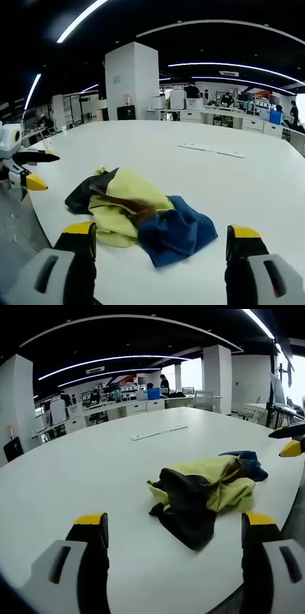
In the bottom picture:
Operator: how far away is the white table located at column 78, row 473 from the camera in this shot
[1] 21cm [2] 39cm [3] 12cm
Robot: 2
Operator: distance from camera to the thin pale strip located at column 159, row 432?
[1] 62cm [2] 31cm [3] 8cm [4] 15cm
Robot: 1
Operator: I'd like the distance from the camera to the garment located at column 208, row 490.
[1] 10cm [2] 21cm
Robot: 2
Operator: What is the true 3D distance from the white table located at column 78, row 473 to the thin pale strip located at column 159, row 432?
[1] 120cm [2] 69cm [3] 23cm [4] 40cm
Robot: 4
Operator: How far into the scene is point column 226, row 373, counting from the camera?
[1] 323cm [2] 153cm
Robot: 1
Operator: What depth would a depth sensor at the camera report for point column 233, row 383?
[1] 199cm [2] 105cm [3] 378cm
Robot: 3
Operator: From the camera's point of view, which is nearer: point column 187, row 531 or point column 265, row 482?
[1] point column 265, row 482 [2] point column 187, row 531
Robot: 2
